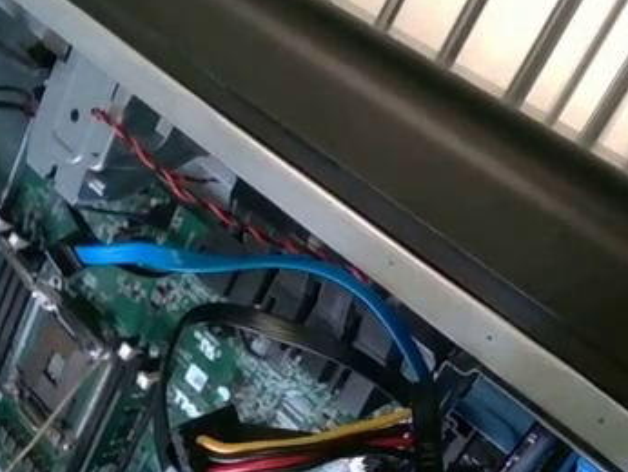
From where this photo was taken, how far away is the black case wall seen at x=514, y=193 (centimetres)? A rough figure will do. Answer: 15 centimeters
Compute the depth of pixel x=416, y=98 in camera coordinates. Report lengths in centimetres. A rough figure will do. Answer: 16 centimeters
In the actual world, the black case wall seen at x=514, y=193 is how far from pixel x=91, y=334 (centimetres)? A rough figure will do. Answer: 35 centimeters
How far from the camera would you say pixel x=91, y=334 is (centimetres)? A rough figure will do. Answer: 44 centimeters
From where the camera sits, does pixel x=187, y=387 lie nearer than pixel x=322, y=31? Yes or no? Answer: no
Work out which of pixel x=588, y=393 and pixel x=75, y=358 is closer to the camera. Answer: pixel x=588, y=393
